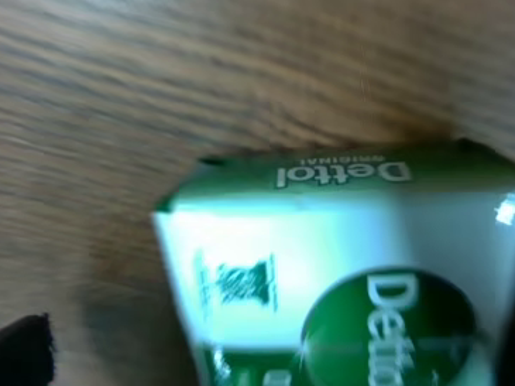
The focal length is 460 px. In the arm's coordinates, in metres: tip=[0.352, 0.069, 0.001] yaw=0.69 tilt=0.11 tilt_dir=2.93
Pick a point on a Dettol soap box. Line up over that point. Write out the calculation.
Dettol soap box: at (343, 252)
Spot straight below the gripper: (266, 338)
Error right in the image ≈ 0.013 m
Error up in the image ≈ 0.030 m
Image right, in the arm's axes = (cos(yaw), sin(yaw)) = (cos(0.69), sin(0.69)) = (0.771, 0.637)
Image up, in the arm's axes = (-sin(yaw), cos(yaw)) = (-0.637, 0.771)
Move = error right × image right + error up × image up = 0.013 × (0.771, 0.637) + 0.030 × (-0.637, 0.771) = (-0.009, 0.031) m
New position = tip + move = (0.352, 0.069) + (-0.009, 0.031) = (0.343, 0.100) m
Distance to move = √((-0.009)² + 0.031²) = 0.032 m
Lined up before the move (within 0.02 m)? 0.032 ≥ 0.02, so no
